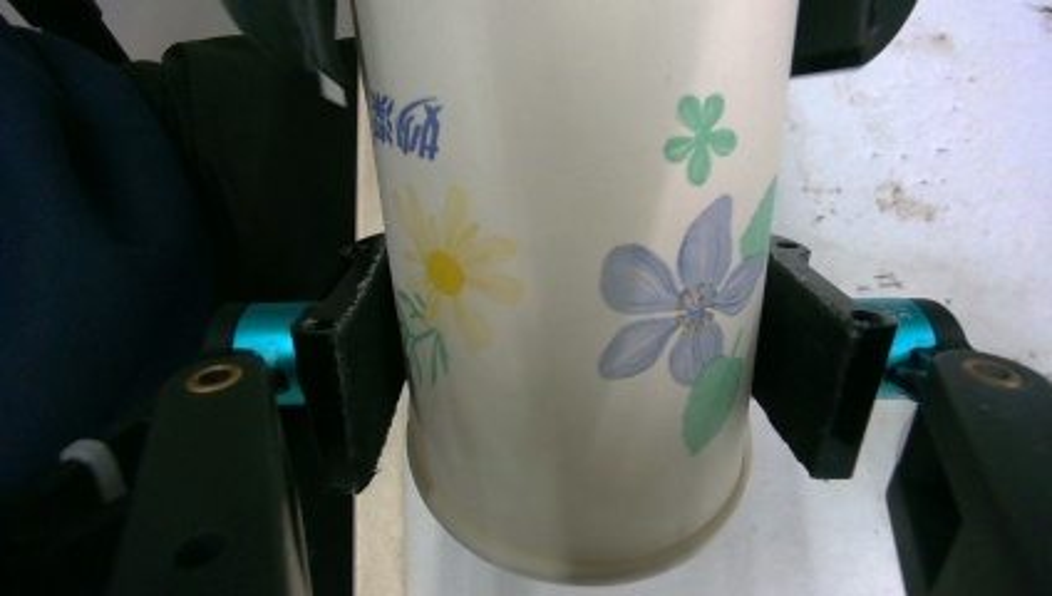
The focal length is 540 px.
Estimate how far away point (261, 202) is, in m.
0.290
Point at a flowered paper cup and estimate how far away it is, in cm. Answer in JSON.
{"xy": [579, 117], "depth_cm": 6.2}
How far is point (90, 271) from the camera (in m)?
0.190
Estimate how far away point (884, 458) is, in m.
0.166
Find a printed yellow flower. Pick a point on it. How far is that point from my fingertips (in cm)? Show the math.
Where the fingertips would meet: pixel (568, 328), depth ~ 11.2 cm
Printed yellow flower: pixel (457, 257), depth ~ 7.3 cm
Forward = object depth - fingertip depth = 7.3 - 11.2 = -3.9 cm
Right of the fingertips ~ -1.8 cm
Down from the fingertips ~ -1.2 cm
Total distance = sqrt(forward**2 + right**2 + down**2) = sqrt((-3.9)**2 + (-1.8)**2 + (-1.2)**2) = 4.5 cm
